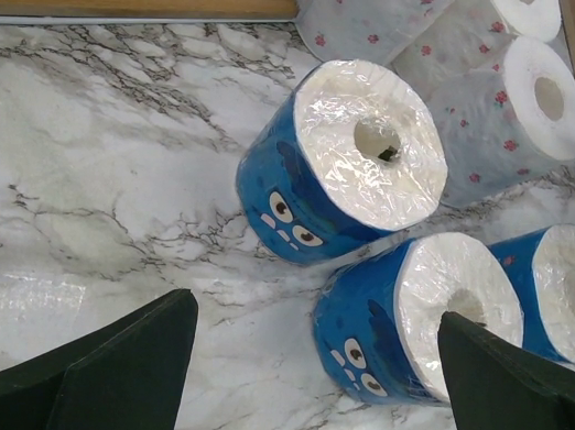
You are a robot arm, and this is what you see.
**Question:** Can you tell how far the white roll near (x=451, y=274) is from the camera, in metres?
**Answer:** 0.266 m

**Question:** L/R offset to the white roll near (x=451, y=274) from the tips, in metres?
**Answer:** 0.081 m right

